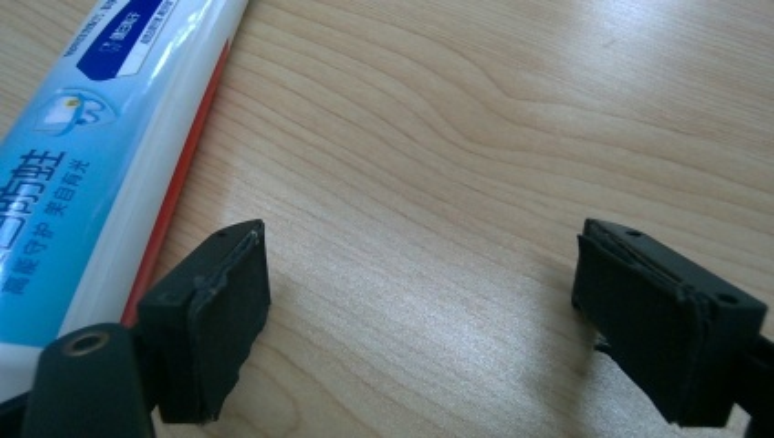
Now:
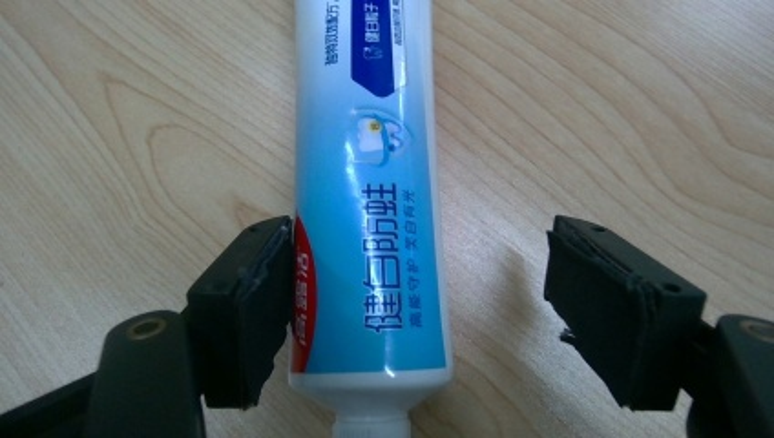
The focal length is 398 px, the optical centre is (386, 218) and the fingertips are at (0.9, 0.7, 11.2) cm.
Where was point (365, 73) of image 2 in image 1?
[92, 61]
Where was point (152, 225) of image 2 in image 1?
out of view
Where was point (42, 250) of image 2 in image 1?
out of view
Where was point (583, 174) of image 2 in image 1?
[376, 140]
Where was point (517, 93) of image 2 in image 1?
[310, 85]
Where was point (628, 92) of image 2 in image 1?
[413, 69]
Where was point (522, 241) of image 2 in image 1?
[318, 209]
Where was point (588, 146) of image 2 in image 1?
[380, 117]
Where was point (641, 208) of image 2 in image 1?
[435, 160]
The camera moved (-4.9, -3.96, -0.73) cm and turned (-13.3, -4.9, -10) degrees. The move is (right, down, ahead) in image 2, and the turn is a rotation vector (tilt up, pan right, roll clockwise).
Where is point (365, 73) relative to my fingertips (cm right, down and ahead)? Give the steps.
In image 1: (92, 61)
Lens distortion: small
With the camera's turn undone = (92, 61) rotated by (13.3, 4.9, 10) degrees = (146, -98)
Shift in x = 146 - 365 = -219 px
Pixels from centre = 146 - 386 = -240 px
Depth = (focal length · move right - pixels from centre · move ahead) / shift = (398 · (-4.9) - (-240) · (-0.73)) / (-219) = (-1950.2 - 175.2) / (-219) = -2125.4 / (-219) = 9.7 cm
Right of the camera = (x - centre x) · depth / focal length = (365 - 386) · 9.7 / 398 = -0.5 cm
Down from the camera = (y - centre y) · depth / focal length = (73 - 218) · 9.7 / 398 = -3.5 cm
Offset = (right, down, depth) - fingertips = (-0.5, -3.5, 9.7) - (0.9, 0.7, 11.2) = (-1.4, -4.2, -1.5) cm
Would the fingertips close on that exact spot? no
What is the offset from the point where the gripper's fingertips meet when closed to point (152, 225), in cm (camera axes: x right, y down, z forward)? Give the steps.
In image 1: out of view, so can't triangulate
Estimated depth ≈ 12.6 cm
Right of the camera = (x - centre x) · depth / focal length = (152 - 386) · 12.6 / 398 = -7.4 cm
Down from the camera = (y - centre y) · depth / focal length = (225 - 218) · 12.6 / 398 = 0.2 cm
Offset = (right, down, depth) - fingertips = (-7.4, 0.2, 12.6) - (0.9, 0.7, 11.2) = (-8.3, -0.5, 1.4) cm
Would the fingertips close on that exact spot? no
